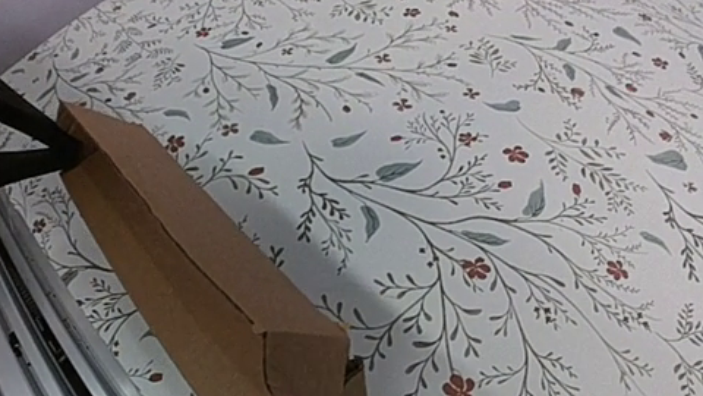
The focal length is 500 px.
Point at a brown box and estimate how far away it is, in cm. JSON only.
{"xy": [270, 365], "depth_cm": 15.2}
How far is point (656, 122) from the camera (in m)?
0.309
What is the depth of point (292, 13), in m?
0.452
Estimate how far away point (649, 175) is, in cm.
28.7
